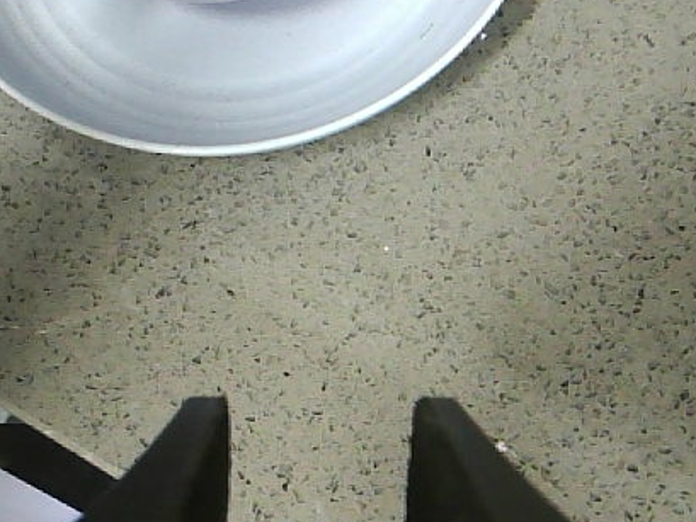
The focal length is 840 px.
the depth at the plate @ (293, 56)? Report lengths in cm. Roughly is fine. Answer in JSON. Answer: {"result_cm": 29}
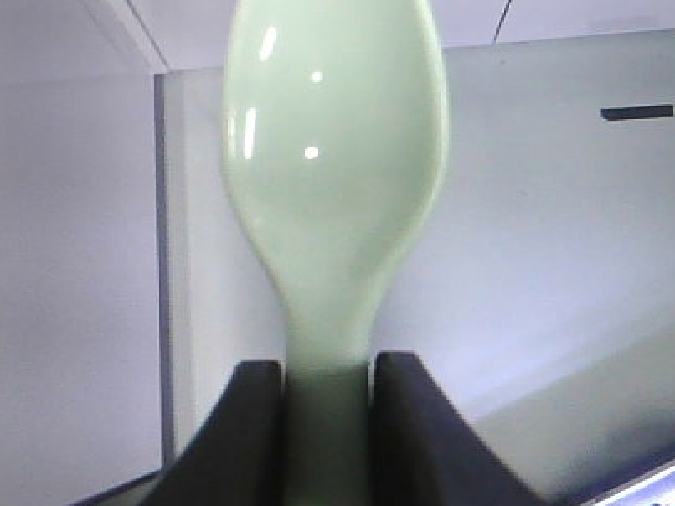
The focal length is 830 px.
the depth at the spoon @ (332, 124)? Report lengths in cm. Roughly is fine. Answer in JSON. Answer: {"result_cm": 11}
